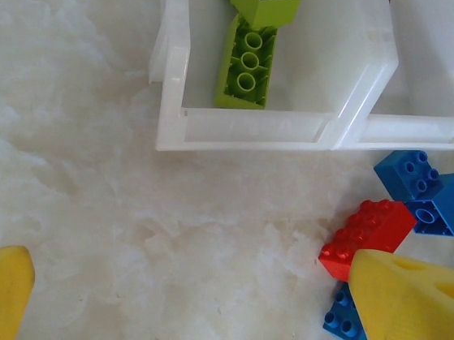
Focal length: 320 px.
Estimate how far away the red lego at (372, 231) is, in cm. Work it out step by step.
Real size: about 7.0 cm
Opposite edges: (333, 277), (399, 202)
Apparent size = sqrt((399 - 333)^2 + (277 - 202)^2) = 100 px
Depth = focal length * real size / apparent size = 320 * 7.0 / 100 = 22.4 cm
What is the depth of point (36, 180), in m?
0.194
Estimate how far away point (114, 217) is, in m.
0.202
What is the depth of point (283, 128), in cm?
19.7
